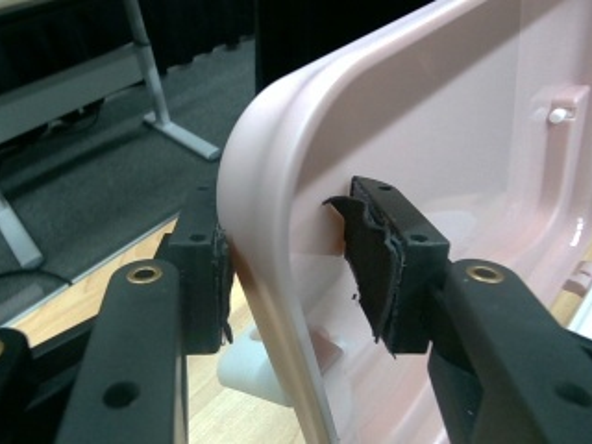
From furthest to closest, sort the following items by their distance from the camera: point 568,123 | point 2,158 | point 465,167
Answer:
point 2,158, point 568,123, point 465,167

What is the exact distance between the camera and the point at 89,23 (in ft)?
5.303

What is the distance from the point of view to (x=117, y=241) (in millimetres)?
1333

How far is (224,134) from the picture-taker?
1781 mm

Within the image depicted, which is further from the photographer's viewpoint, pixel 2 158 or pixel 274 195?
pixel 2 158

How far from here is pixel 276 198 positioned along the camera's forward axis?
0.264 feet

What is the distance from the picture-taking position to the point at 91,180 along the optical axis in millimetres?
1563

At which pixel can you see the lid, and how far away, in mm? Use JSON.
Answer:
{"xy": [444, 121], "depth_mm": 177}

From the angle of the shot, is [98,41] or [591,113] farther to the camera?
[98,41]

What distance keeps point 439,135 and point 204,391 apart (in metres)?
0.250

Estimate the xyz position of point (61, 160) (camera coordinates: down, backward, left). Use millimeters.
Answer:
(-272, -1672, 1024)

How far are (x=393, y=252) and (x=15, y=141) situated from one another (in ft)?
6.871

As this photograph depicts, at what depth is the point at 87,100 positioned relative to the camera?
150.4 centimetres

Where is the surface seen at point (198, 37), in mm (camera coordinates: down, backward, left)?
(-1068, -2283, 565)

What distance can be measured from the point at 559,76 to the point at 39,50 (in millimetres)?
1834

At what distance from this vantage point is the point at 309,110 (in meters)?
0.083

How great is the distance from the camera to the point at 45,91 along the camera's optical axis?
53.73 inches

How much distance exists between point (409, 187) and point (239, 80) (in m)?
2.157
